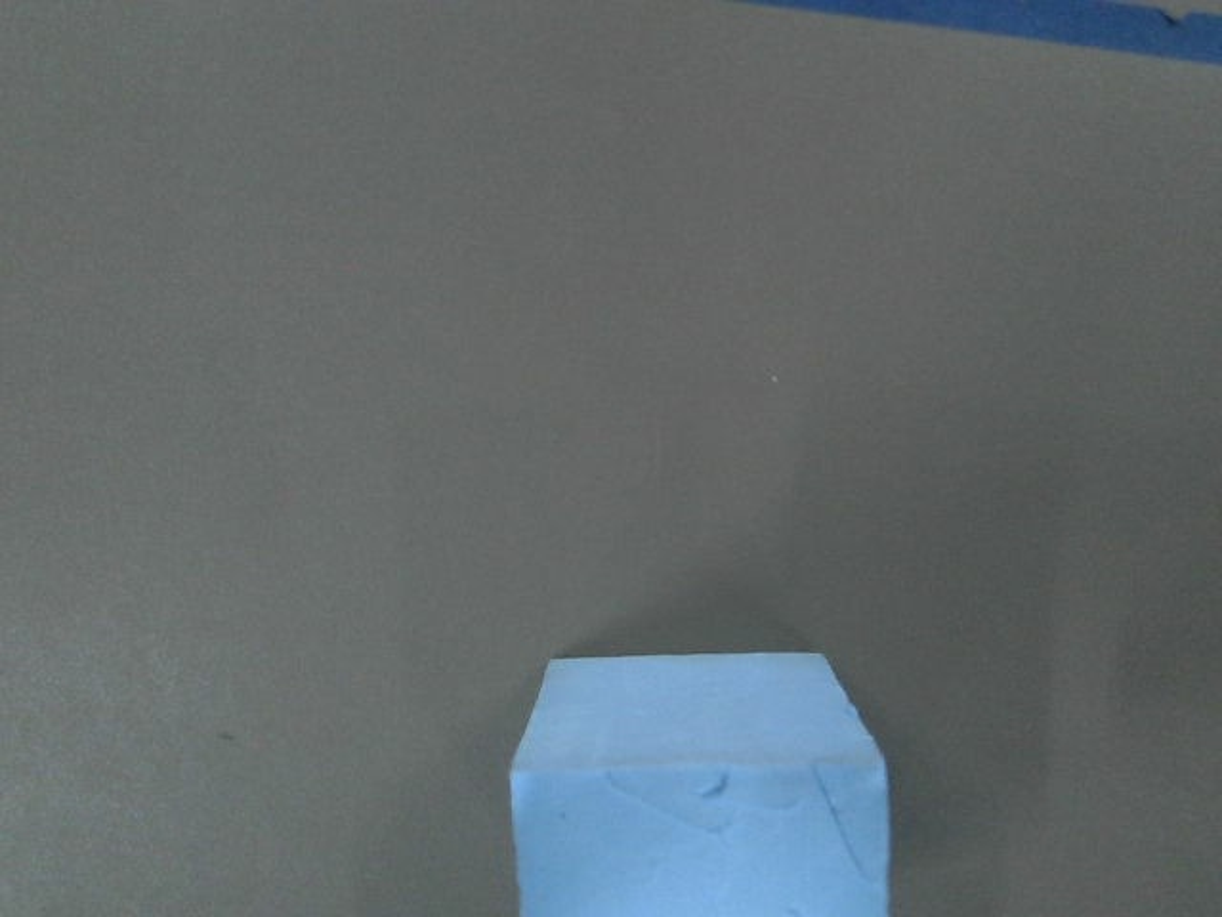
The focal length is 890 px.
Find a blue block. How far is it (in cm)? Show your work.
Location: (684, 784)
Edges: (512, 785), (886, 785)
Size in the image = 886 - 512 = 374 px
Real size ≈ 5.9 cm
Distance from the camera = focal length · real size / size in the image = 890 · 5.9 / 374 = 14.0 cm
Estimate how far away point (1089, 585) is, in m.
0.194
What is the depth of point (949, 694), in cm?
19.8
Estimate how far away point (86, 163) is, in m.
0.198
